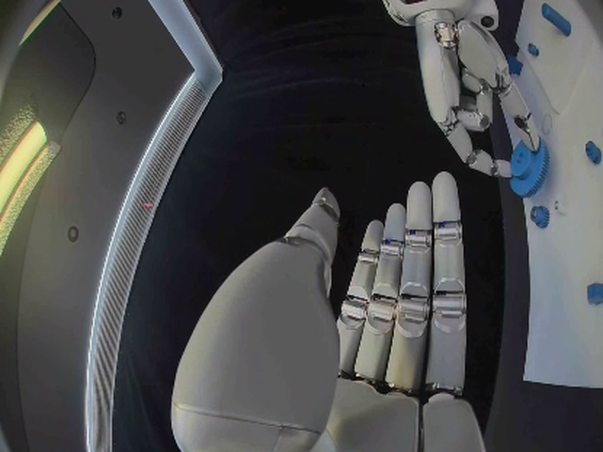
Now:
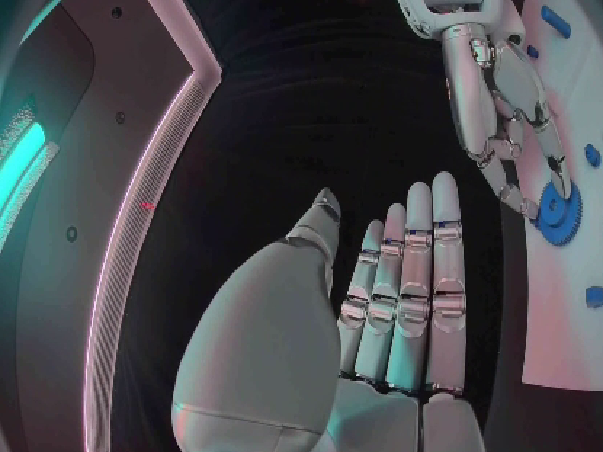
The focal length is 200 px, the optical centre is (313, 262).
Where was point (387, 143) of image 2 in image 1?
[387, 142]
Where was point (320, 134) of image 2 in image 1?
[321, 134]
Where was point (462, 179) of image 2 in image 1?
[462, 179]
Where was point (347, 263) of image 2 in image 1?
[348, 263]
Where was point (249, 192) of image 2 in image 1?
[250, 192]
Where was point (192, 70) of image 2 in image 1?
[193, 69]
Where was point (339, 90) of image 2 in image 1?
[339, 90]
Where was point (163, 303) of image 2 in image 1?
[164, 302]
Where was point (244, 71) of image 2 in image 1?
[245, 71]
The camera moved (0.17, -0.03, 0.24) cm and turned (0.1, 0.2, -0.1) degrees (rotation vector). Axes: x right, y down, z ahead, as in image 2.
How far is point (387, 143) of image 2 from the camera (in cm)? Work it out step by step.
Same point in image 1: (387, 142)
Lens distortion: too large to triangulate
Depth by eye ≈ 71.5 cm
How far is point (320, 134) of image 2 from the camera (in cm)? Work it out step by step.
Same point in image 1: (321, 134)
Lens distortion: too large to triangulate
Depth by eye ≈ 82.0 cm
